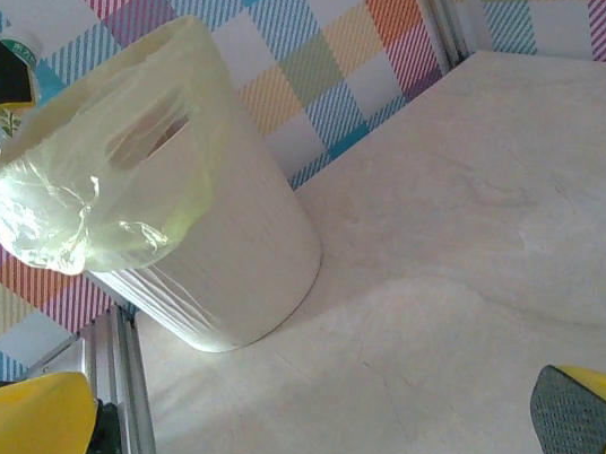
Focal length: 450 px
Seen from the camera, the surface at (596,408) lies at a depth of 7.2 cm.
The range from the camera to the surface at (422,159) is 59.6 cm.
The depth gap between the surface at (479,322) and the farther surface at (555,94) is 16.9 cm.
Going straight from the surface at (354,278) to the surface at (267,198) covers 13.6 cm.
The estimated depth of the surface at (267,198) from the camera is 45.9 cm.
The surface at (386,319) appears at a camera distance of 43.9 cm.
The surface at (354,278) has a depth from the camera of 50.1 cm.
